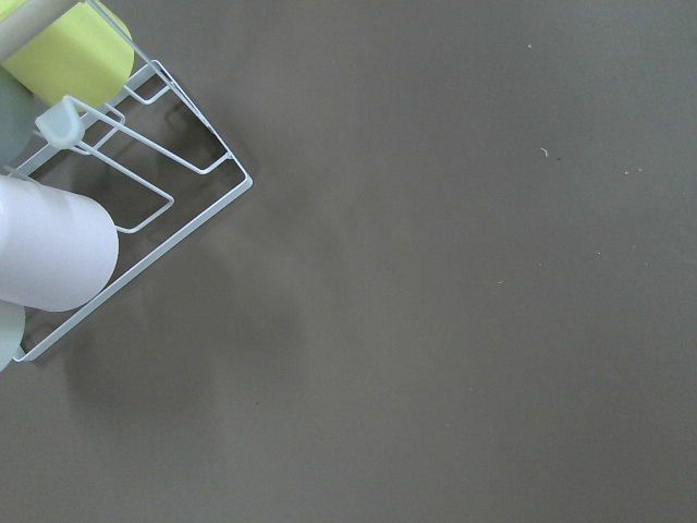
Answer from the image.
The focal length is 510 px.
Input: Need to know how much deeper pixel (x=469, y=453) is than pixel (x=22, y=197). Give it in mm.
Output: 102 millimeters
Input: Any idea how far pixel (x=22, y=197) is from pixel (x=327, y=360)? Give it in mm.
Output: 218 millimeters
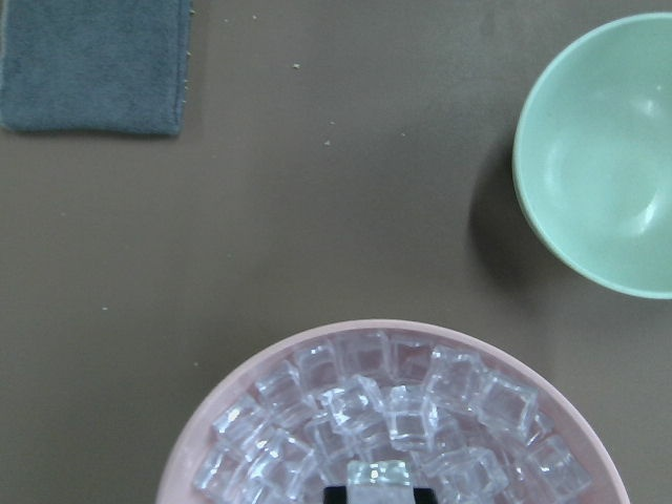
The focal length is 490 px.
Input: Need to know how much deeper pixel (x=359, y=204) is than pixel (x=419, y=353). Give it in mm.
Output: 77 millimeters
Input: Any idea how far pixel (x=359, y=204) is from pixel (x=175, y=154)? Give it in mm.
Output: 122 millimeters
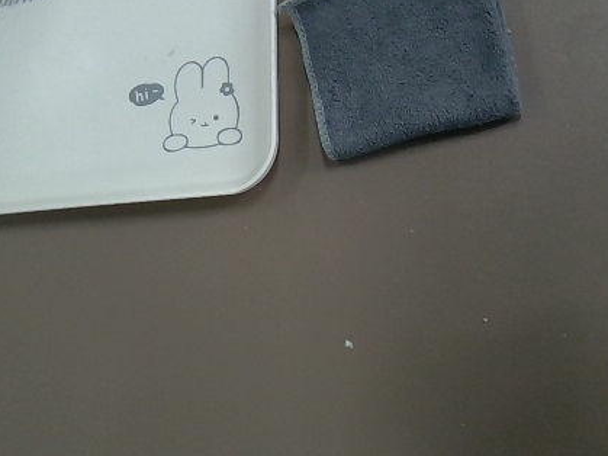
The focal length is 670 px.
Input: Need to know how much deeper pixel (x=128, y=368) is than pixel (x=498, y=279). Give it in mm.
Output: 80 millimeters
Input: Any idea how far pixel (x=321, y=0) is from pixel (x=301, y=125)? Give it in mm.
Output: 80 millimeters
